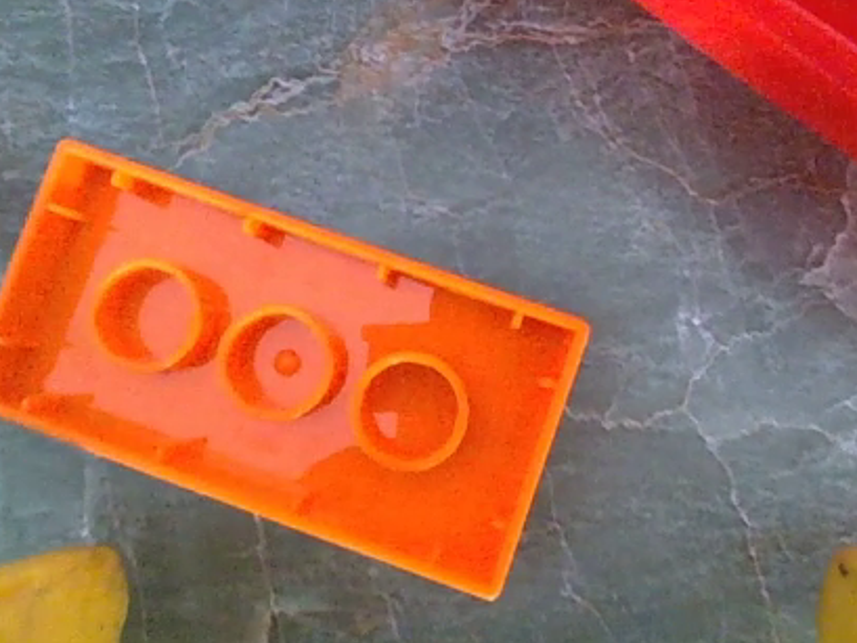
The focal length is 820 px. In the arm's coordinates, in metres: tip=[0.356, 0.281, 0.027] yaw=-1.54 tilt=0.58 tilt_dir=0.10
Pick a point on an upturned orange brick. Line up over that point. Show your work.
Upturned orange brick: at (275, 365)
Going straight down, the gripper lands at: (475, 588)
Error right in the image ≈ -0.023 m
Error up in the image ≈ 0.025 m
Image right, in the arm's axes = (cos(yaw), sin(yaw)) = (cos(-1.54), sin(-1.54)) = (0.031, -1.000)
Image up, in the arm's axes = (-sin(yaw), cos(yaw)) = (1.000, 0.031)
Move = error right × image right + error up × image up = -0.023 × (0.031, -1.000) + 0.025 × (1.000, 0.031) = (0.024, 0.024) m
New position = tip + move = (0.356, 0.281) + (0.024, 0.024) = (0.380, 0.305) m
Length of the move = √(0.024² + 0.024²) = 0.034 m
Lined up before the move (within 0.02 m)? 0.034 ≥ 0.02, so no
